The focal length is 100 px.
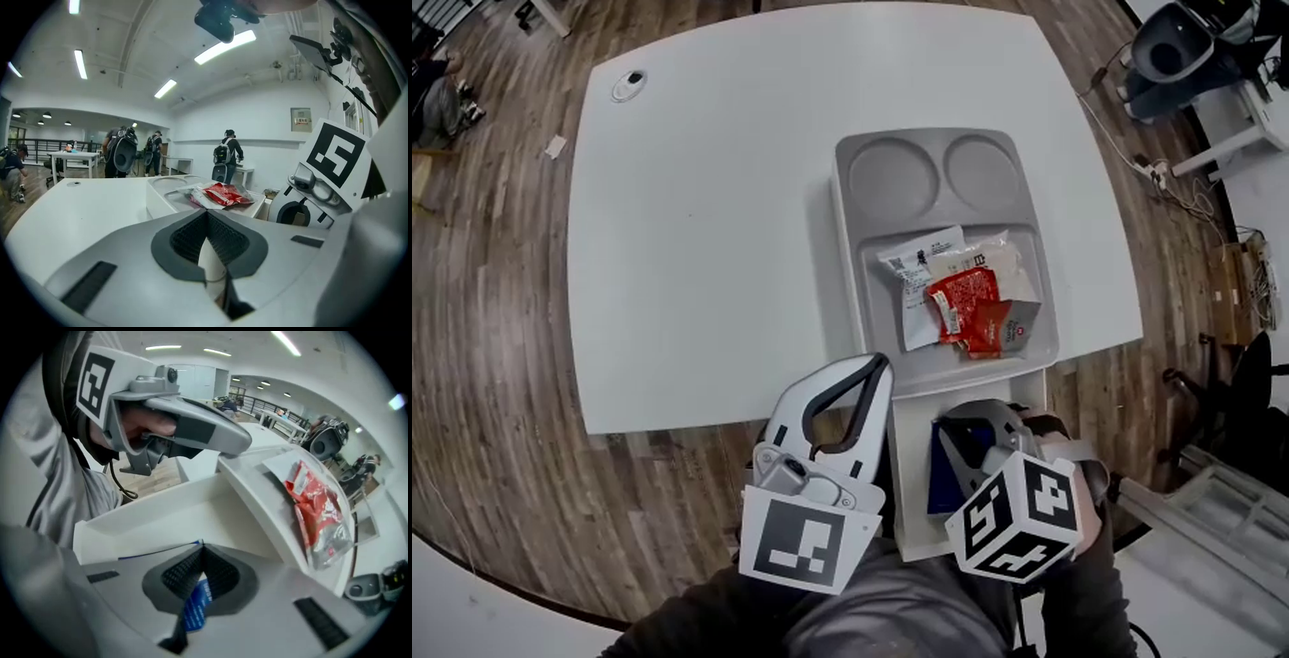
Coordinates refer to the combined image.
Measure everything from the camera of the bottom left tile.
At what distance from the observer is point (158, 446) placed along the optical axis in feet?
0.391

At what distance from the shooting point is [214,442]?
0.098 m

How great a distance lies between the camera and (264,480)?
3.43 inches

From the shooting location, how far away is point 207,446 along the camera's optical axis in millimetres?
101

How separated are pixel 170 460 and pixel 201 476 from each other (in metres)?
1.435

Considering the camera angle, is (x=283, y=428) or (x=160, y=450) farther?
(x=283, y=428)

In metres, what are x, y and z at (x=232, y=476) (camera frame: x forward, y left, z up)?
(0.085, -0.025, 0.018)

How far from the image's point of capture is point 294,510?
71 mm

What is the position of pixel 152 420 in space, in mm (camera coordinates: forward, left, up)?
(79, 55, 80)

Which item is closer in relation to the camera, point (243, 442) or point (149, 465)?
point (243, 442)

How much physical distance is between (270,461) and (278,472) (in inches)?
0.66

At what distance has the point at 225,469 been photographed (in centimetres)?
9.1

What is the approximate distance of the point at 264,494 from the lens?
0.078 m

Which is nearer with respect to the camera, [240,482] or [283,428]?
[240,482]

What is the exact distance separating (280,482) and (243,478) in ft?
0.156

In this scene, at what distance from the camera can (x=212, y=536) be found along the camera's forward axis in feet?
0.373

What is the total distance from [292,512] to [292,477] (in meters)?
0.041

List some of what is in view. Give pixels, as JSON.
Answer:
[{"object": "blue packet", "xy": [194, 610]}]
